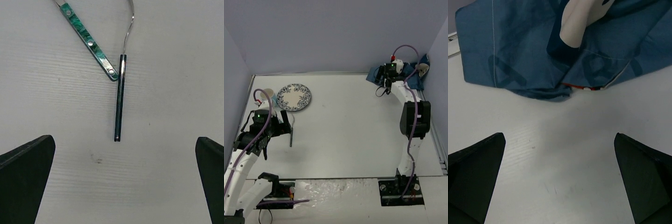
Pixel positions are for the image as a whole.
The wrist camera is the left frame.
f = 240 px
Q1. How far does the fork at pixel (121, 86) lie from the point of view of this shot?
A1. 0.32 meters

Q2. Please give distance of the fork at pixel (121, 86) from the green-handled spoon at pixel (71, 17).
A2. 0.11 meters

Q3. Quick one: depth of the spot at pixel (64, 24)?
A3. 0.32 meters

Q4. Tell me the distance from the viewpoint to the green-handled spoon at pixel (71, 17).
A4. 0.31 meters

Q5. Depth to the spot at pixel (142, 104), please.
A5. 0.33 meters

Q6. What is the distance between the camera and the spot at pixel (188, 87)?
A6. 0.33 meters

